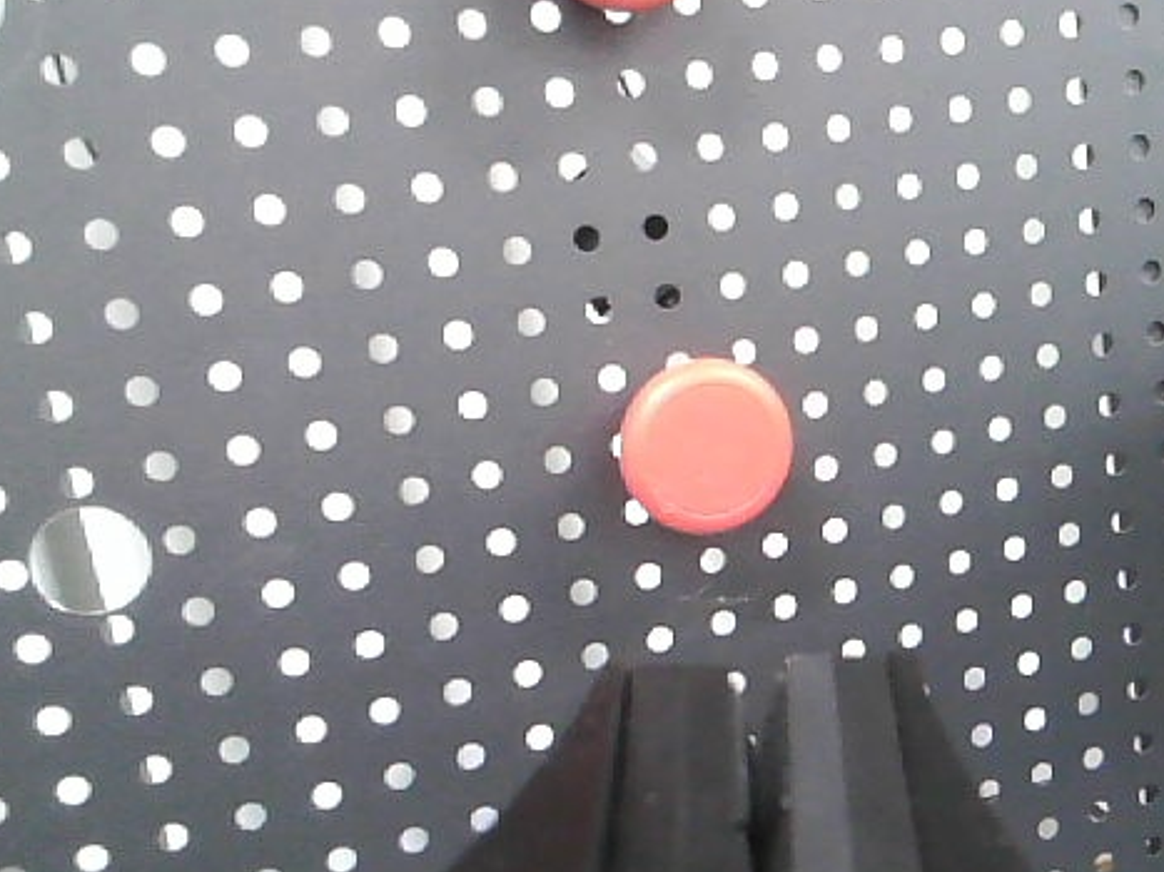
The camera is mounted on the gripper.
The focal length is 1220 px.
What's the minimum gripper opening that fits around the round red button at (709, 432) (centimeters)? Return JSON.
=> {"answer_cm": 3.8}
Guess how far the round red button at (709, 432) is from the lens. Use centimeters. Return JSON.
=> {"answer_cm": 26.9}
